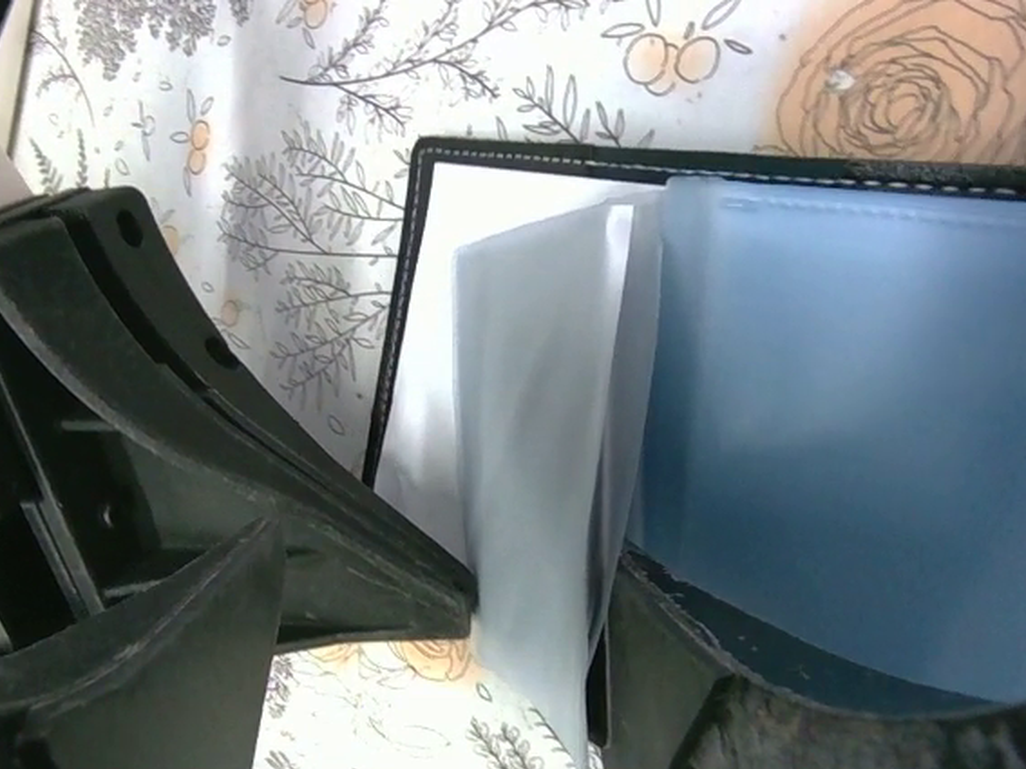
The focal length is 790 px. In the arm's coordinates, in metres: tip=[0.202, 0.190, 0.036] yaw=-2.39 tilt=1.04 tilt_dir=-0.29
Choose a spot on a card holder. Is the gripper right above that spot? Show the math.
Card holder: at (916, 435)
Where the gripper would land: (517, 522)
Error right in the image: about 0.076 m
Error up in the image: about 0.020 m
Image right, in the arm's axes = (cos(yaw), sin(yaw)) = (cos(-2.39), sin(-2.39)) = (-0.731, -0.683)
Image up, in the arm's axes = (-sin(yaw), cos(yaw)) = (0.683, -0.731)
Move = error right * image right + error up * image up = 0.076 * (-0.731, -0.683) + 0.020 * (0.683, -0.731) = (-0.042, -0.067) m
Goal = tip + move = (0.202, 0.190) + (-0.042, -0.067) = (0.160, 0.123) m
Length of the move = sqrt((-0.042)^2 + (-0.067)^2) = 0.079 m
Lined up (within 0.02 m)? 0.079 >= 0.02, so no
